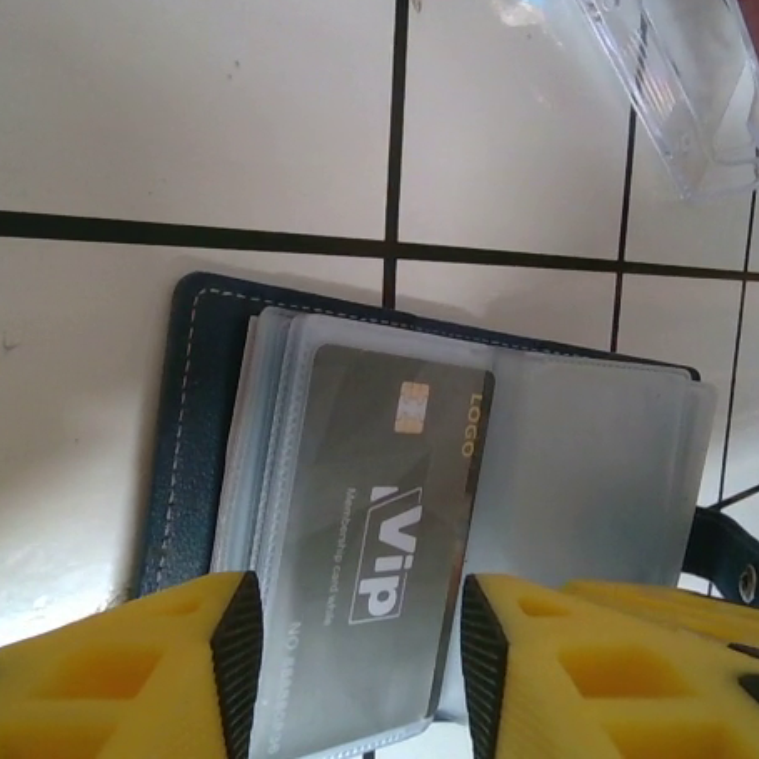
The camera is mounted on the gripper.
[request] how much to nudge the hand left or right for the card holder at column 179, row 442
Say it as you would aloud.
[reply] Left by three centimetres.
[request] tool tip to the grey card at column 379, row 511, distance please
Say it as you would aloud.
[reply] Five centimetres.
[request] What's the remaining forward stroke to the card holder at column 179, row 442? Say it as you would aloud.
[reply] Three centimetres.
